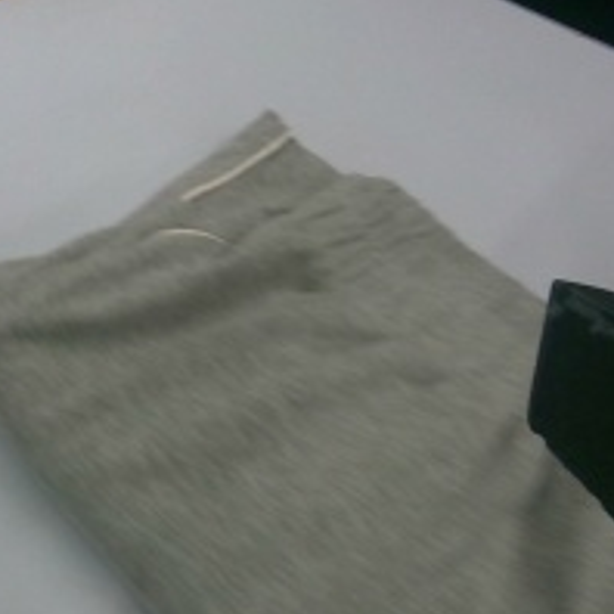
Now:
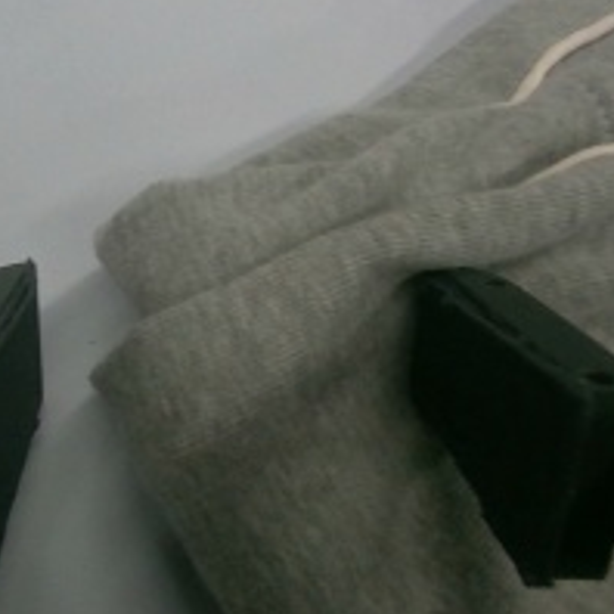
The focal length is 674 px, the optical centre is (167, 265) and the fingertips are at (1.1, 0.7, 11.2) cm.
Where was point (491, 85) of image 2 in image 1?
[162, 207]
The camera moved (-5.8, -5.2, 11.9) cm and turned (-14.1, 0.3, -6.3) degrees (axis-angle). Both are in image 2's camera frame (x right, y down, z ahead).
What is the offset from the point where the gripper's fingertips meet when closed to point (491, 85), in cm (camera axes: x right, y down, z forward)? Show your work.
In image 1: (162, 207)
Lens distortion: small
Without the rotation = (162, 207) rotated by (14.1, -0.3, 6.3) degrees = (174, 33)
Disparity in x = 174 − 491 = -317 px
Pixels from centre = 174 − 167 = 7 px
Depth = (focal length × move right − pixels from centre × move ahead) / disparity = (674 × (-5.8) − 7 × 11.9) / (-317) = (-3909.2 − 83.3) / (-317) = -3992.5 / (-317) = 12.6 cm
Right of the camera = (x − centre x) × depth / focal length = (491 − 167) × 12.6 / 674 = 6.1 cm
Down from the camera = (y − centre y) × depth / focal length = (85 − 265) × 12.6 / 674 = -3.4 cm
From the fingertips = (right, down, depth) − fingertips = (6.1, -3.4, 12.6) − (1.1, 0.7, 11.2) = (5.0, -4.1, 1.4) cm
Would closing now pinch that exact spot? no
